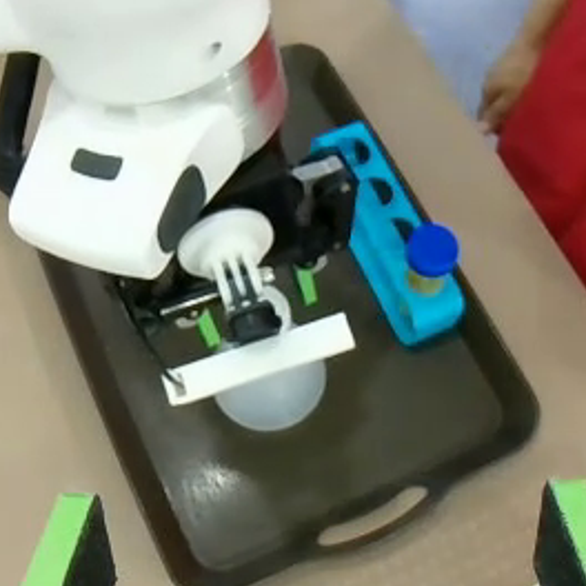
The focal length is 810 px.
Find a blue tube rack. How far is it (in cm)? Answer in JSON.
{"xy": [387, 216], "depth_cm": 58.2}
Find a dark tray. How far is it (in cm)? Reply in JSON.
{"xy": [238, 504], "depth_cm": 55.7}
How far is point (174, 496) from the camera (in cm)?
55.8
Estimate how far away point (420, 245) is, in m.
0.512
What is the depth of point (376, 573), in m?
0.541
